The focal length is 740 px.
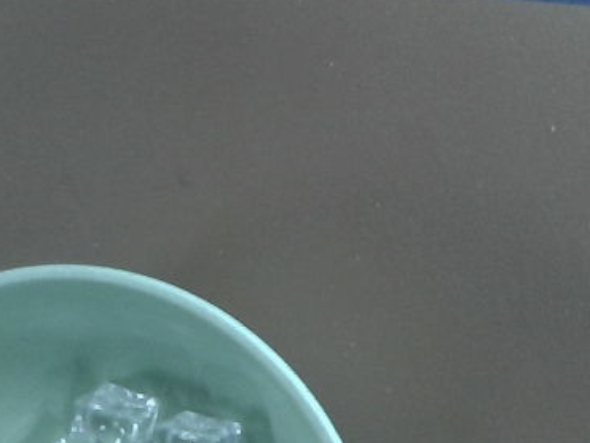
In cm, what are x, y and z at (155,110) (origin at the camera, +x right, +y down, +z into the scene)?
(-4.1, -3.2, 21.5)

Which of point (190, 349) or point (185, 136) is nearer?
point (190, 349)

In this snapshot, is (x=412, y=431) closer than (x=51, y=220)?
Yes

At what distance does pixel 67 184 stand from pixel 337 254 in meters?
0.08

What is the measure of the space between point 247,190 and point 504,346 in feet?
0.27

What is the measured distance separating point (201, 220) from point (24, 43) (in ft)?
0.26

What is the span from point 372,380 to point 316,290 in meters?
0.03

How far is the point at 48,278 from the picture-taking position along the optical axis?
175 mm

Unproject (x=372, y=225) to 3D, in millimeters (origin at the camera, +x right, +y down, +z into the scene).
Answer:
(21, 1, 203)

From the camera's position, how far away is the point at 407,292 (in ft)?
0.66

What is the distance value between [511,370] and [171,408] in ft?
0.29

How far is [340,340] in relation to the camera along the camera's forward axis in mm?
202

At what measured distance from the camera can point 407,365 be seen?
199 millimetres

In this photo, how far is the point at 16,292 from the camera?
17.6 centimetres

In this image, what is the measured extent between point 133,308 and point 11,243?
2.31 inches

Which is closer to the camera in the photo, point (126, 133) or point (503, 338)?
point (503, 338)

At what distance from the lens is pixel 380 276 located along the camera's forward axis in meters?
0.20

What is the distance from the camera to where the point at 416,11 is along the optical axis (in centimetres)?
20.6

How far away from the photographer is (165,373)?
0.20m

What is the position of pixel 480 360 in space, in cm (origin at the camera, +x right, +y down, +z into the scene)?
(4.9, 3.7, 19.6)

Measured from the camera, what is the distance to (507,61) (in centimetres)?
20.1
